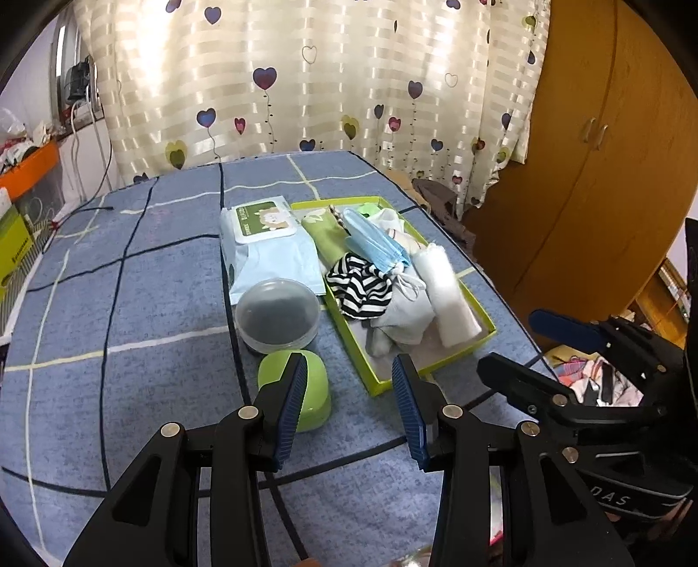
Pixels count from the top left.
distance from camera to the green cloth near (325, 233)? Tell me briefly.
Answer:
The range from the camera to the green cloth near (325, 233) is 13.1 in.
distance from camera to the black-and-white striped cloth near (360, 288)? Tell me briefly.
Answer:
The range from the camera to the black-and-white striped cloth near (360, 288) is 9.6 in.
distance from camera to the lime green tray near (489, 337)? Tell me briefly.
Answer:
The range from the camera to the lime green tray near (489, 337) is 9.9 in.
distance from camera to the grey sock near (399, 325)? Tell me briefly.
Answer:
The range from the camera to the grey sock near (399, 325) is 9.4 in.
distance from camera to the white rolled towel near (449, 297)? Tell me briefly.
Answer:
The range from the camera to the white rolled towel near (449, 297) is 9.8 in.
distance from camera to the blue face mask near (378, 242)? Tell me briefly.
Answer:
The range from the camera to the blue face mask near (378, 242) is 10.1 in.
